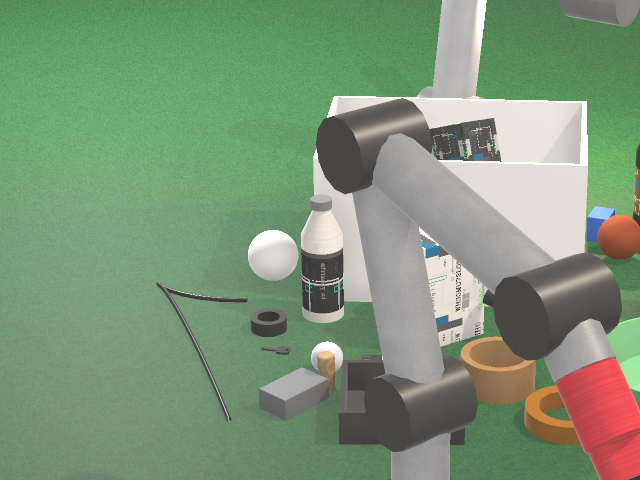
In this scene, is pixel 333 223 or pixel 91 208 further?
pixel 91 208

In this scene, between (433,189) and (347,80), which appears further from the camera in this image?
(347,80)

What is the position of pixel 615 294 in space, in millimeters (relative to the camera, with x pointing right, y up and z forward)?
(291, -54, 1829)

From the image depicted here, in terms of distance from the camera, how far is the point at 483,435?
91.14 inches

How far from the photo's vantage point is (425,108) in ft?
9.213

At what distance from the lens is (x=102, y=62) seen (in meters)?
3.685

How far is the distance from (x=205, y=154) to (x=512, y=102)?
2.136 feet

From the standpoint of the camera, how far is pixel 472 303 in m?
2.539

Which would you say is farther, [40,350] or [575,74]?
[575,74]

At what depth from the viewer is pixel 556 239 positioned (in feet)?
8.510

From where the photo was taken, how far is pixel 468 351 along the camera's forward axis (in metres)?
2.419

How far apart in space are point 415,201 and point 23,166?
4.551 feet

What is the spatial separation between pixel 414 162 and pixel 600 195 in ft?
3.675

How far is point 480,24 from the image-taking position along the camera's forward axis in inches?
115.41

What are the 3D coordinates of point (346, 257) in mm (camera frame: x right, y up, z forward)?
(38, -25, 2644)

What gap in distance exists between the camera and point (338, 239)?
2570 mm

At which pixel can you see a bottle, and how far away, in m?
(322, 264), 2.573 m

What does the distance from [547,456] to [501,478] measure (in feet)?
0.257
